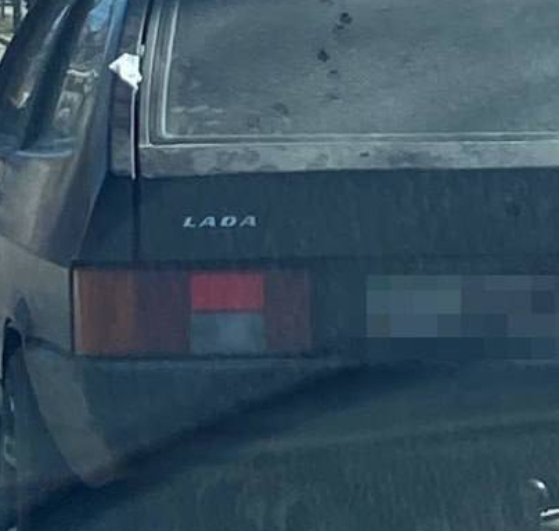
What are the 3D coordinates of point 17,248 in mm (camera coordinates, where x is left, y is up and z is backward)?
(605, 41, -4970)

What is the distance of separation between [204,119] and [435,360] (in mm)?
710

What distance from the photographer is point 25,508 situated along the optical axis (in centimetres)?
474

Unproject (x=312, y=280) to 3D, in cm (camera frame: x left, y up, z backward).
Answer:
(-6, -3, -428)

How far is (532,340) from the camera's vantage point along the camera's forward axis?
170 inches

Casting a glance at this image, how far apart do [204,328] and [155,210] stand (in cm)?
25

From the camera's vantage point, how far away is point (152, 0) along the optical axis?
15.5ft

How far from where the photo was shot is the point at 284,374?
427 centimetres

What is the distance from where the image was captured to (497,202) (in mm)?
4285

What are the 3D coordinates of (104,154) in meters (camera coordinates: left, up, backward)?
(0.36, 0.23, -4.37)

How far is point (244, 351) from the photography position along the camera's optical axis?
430cm

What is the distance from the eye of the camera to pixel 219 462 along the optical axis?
14.4 ft

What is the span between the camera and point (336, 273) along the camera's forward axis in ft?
14.1

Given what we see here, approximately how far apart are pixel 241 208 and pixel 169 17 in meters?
0.64

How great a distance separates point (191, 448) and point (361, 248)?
0.53 meters

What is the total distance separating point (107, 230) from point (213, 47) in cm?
60

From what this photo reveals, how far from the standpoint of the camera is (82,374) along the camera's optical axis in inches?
171

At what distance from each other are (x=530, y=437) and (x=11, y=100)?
2295mm
